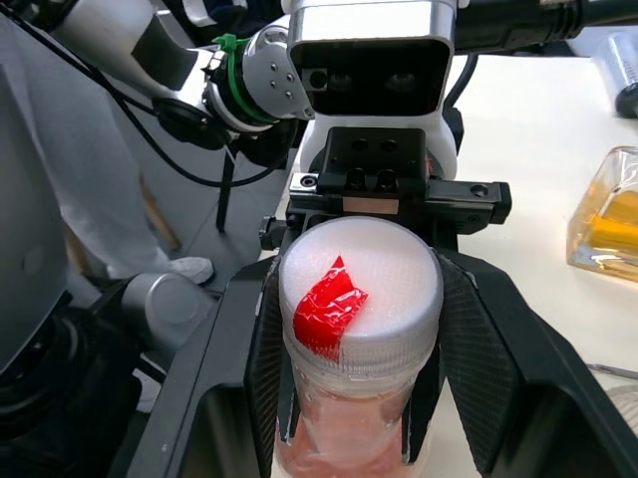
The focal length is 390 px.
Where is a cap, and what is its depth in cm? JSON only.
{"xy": [386, 344], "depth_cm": 7.4}
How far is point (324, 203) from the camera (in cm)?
13.1
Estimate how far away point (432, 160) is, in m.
0.152
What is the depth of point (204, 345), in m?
0.063
